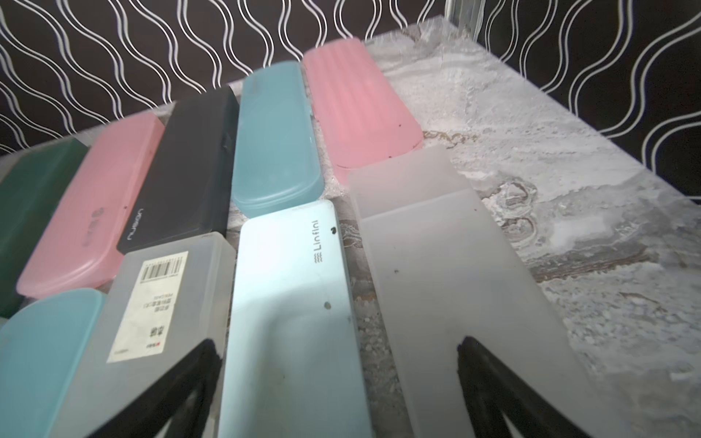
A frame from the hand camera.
Can you tell me which is farther away, the surface at (454, 418) or the surface at (390, 226)? Return JSON. Answer: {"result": "surface at (390, 226)"}
How much distance separates the camera from the surface at (373, 383) in mm? Return JSON. Answer: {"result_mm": 120}
What depth would a depth sensor at the camera report for the surface at (544, 234) in mm? Return JSON. Answer: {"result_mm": 143}
What's the range from the camera to the surface at (619, 66) in mm? Return JSON. Answer: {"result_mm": 203}
